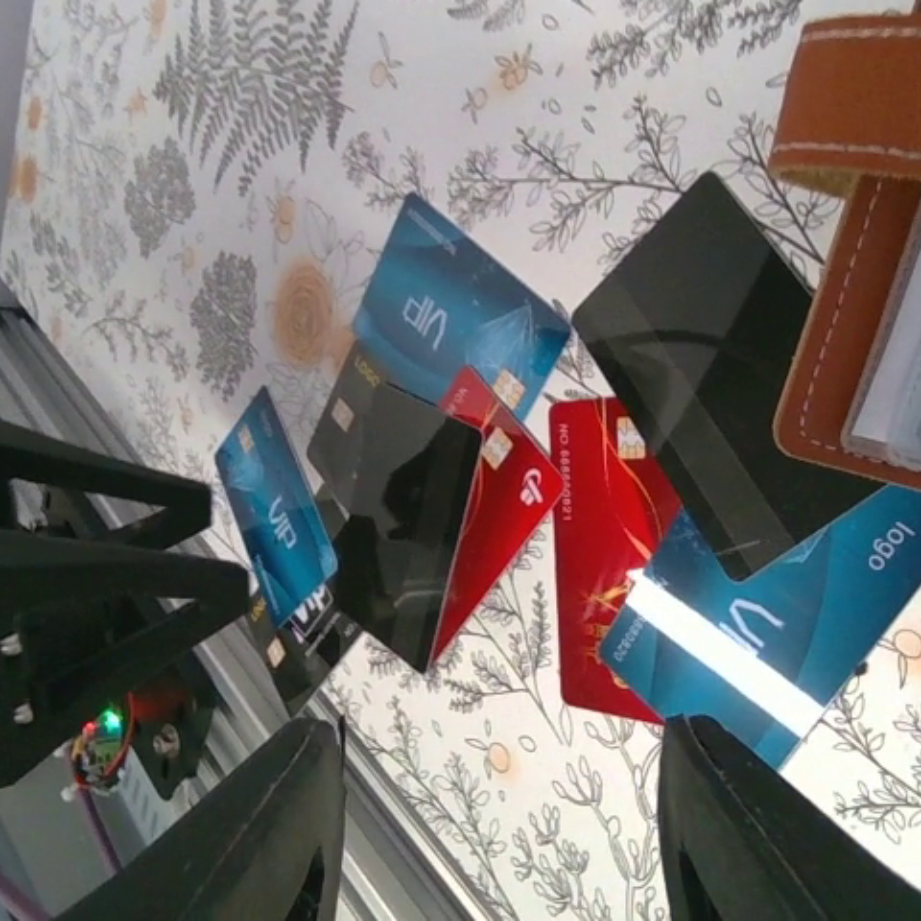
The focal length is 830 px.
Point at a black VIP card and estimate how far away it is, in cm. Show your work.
Pixel: (691, 317)
Opposite edges: (646, 235), (822, 525)
Apparent size = √((822 - 646)² + (525 - 235)²) = 339 px
Actual size ≈ 8.3 cm
Distance = focal length × actual size / apparent size = 830 × 8.3 / 339 = 20.3 cm
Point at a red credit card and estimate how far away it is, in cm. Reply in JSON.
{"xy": [618, 503], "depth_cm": 21.8}
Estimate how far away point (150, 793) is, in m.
0.408
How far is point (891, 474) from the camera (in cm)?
13.3
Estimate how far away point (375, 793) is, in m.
0.296
